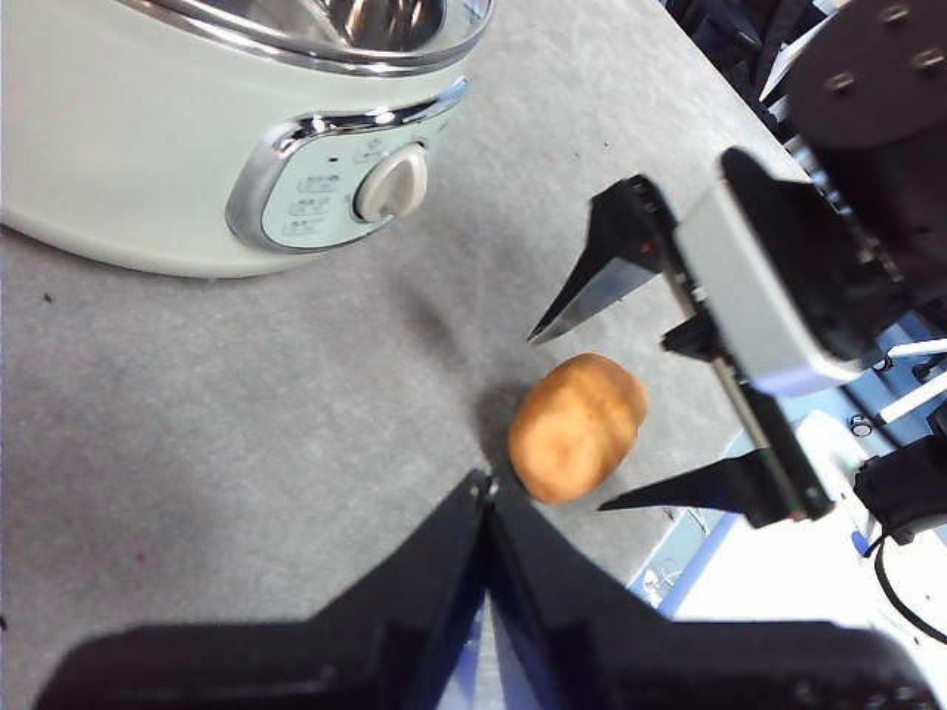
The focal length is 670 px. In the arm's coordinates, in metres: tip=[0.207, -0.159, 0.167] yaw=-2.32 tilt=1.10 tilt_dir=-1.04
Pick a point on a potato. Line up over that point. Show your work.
Potato: pixel (577, 422)
Where the gripper would land: (264, 676)
Error right in the image ≈ 0.119 m
Error up in the image ≈ 0.119 m
Image right, in the arm's axes = (cos(yaw), sin(yaw)) = (cos(-2.32), sin(-2.32)) = (-0.681, -0.732)
Image up, in the arm's axes = (-sin(yaw), cos(yaw)) = (0.732, -0.681)
Move = error right × image right + error up × image up = 0.119 × (-0.681, -0.732) + 0.119 × (0.732, -0.681) = (0.006, -0.168) m
Target = tip + move = (0.207, -0.159) + (0.006, -0.168) = (0.213, -0.327) m
Distance to move = √(0.006² + (-0.168)²) = 0.168 m
Already lined up (within 0.02 m)? 0.168 ≥ 0.02, so no
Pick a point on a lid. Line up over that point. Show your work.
Lid: pixel (271, 28)
Where the gripper would land: (264, 676)
Error right in the image ≈ -0.066 m
Error up in the image ≈ 0.147 m
Image right, in the arm's axes = (cos(yaw), sin(yaw)) = (cos(-2.32), sin(-2.32)) = (-0.681, -0.732)
Image up, in the arm's axes = (-sin(yaw), cos(yaw)) = (0.732, -0.681)
Move = error right × image right + error up × image up = -0.066 × (-0.681, -0.732) + 0.147 × (0.732, -0.681) = (0.153, -0.052) m
Target = tip + move = (0.207, -0.159) + (0.153, -0.052) = (0.360, -0.211) m
Distance to move = √(0.153² + (-0.052)²) = 0.162 m
Already lined up (within 0.02 m)? 0.162 ≥ 0.02, so no
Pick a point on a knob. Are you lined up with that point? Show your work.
Knob: pixel (392, 191)
Where the gripper would land: (264, 676)
Error right in the image ≈ -0.003 m
Error up in the image ≈ 0.175 m
Image right, in the arm's axes = (cos(yaw), sin(yaw)) = (cos(-2.32), sin(-2.32)) = (-0.681, -0.732)
Image up, in the arm's axes = (-sin(yaw), cos(yaw)) = (0.732, -0.681)
Move = error right × image right + error up × image up = -0.003 × (-0.681, -0.732) + 0.175 × (0.732, -0.681) = (0.130, -0.117) m
Target = tip + move = (0.207, -0.159) + (0.130, -0.117) = (0.337, -0.276) m
Distance to move = √(0.130² + (-0.117)²) = 0.175 m
Lined up (within 0.02 m)? 0.175 ≥ 0.02, so no
